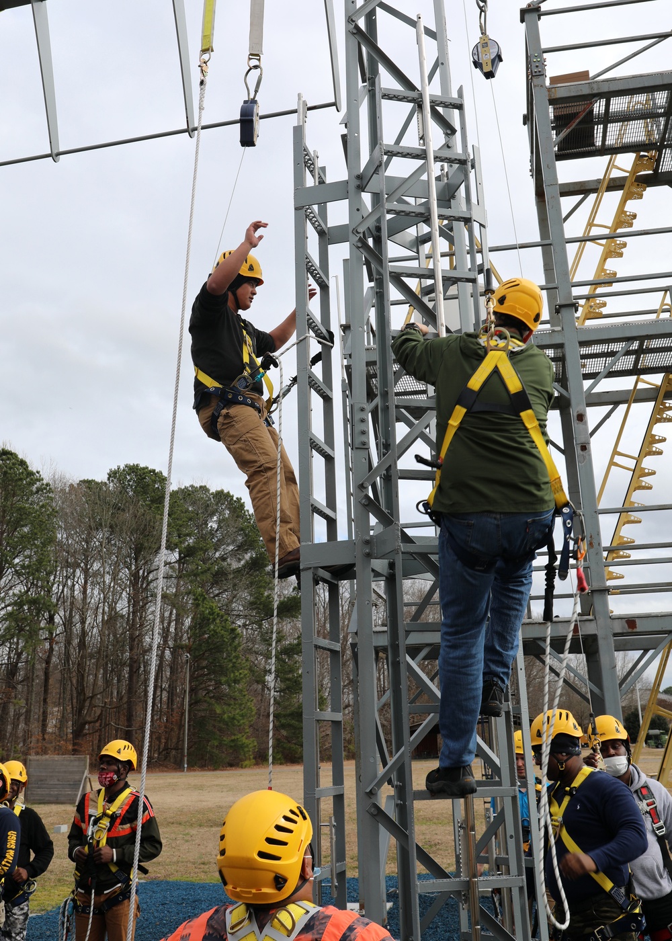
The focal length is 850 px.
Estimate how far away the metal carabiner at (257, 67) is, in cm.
544.1
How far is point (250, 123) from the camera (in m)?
5.637
